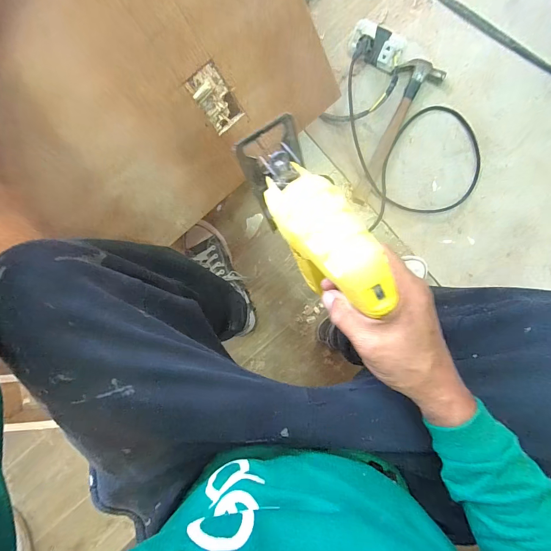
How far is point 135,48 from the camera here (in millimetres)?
360

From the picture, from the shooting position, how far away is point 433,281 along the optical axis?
72.4cm

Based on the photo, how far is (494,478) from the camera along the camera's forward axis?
257mm

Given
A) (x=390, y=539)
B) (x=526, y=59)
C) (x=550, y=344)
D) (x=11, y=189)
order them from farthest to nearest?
(x=526, y=59) > (x=11, y=189) > (x=550, y=344) > (x=390, y=539)

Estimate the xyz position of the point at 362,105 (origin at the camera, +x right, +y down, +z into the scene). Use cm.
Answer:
(19.7, -38.5, 71.8)

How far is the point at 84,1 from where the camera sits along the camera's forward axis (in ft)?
1.059

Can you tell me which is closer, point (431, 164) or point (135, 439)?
point (135, 439)

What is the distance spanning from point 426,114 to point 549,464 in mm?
674

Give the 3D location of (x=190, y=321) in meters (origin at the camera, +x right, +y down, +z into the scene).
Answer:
(-0.114, 0.062, 0.426)

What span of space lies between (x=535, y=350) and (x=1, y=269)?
50.9 centimetres

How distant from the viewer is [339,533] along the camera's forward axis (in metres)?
0.239

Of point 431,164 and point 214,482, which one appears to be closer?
point 214,482

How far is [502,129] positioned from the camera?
693mm

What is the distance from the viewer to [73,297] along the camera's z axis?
0.304 m

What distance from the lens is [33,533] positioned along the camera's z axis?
2.904ft

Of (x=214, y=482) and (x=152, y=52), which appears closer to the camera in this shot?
(x=214, y=482)

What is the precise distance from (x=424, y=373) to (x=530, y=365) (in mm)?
132

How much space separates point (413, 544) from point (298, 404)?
0.145 metres

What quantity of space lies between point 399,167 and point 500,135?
22.1 centimetres

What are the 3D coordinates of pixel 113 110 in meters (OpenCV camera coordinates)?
(-0.196, -0.200, 0.383)

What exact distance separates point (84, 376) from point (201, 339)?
153mm

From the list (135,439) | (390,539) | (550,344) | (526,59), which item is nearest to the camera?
(390,539)

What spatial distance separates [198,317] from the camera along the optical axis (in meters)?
0.439
